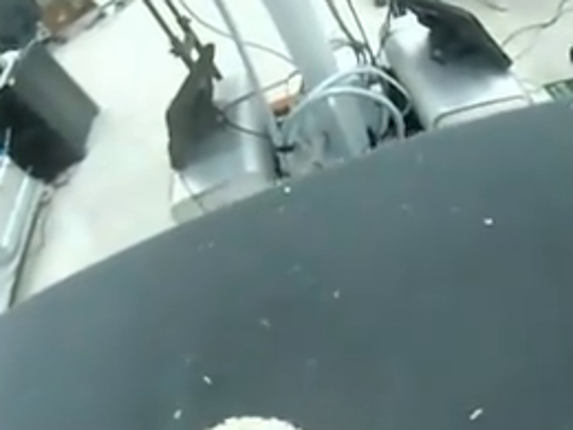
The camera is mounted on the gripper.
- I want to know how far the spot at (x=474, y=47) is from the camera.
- 86.4 centimetres.
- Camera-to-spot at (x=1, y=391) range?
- 24.3 centimetres.
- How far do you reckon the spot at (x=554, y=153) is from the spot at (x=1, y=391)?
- 33.8 centimetres.
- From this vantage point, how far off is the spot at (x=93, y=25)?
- 354.3 centimetres.
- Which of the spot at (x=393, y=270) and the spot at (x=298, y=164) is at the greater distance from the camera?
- The spot at (x=298, y=164).
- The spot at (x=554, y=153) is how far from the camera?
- 18.7 centimetres.
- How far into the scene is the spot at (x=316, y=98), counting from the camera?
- 88.2 centimetres.
